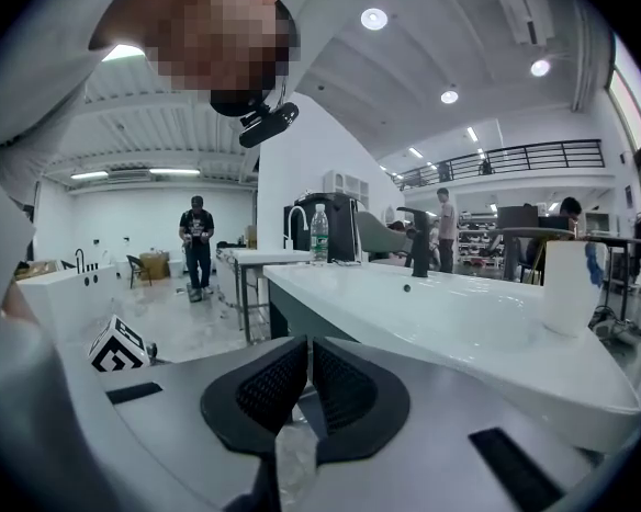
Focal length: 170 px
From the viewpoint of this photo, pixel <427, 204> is 17.0 feet away.
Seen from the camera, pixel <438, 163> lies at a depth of 15.4 feet.
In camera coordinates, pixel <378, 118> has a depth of 15.8 feet.
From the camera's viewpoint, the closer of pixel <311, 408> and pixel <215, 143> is pixel <311, 408>.
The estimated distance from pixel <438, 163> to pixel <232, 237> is 23.4 feet.
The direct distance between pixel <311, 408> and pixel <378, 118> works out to 24.2 feet.
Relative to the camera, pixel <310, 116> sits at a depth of 8.0 feet.
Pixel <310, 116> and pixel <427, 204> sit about 15.9 feet from each other.
